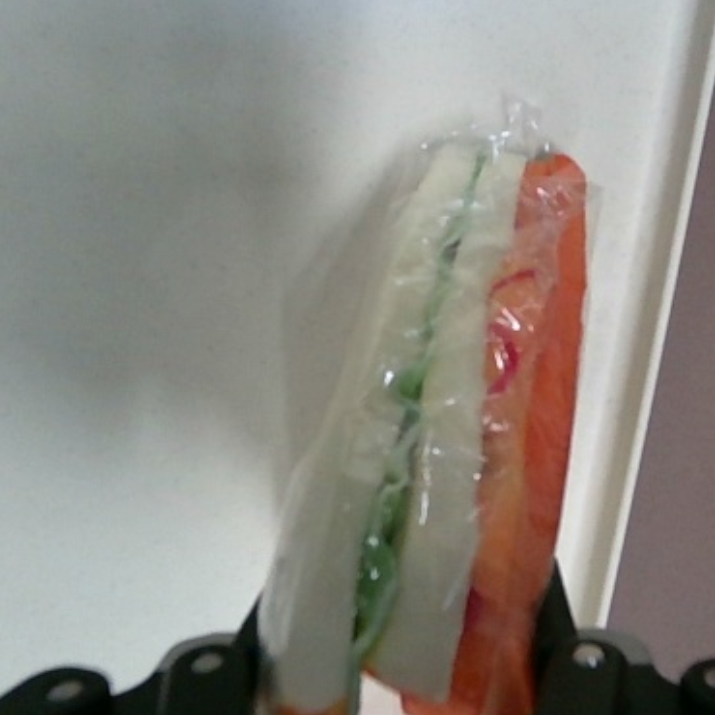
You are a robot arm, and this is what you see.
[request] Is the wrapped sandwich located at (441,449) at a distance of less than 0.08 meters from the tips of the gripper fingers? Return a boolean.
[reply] True
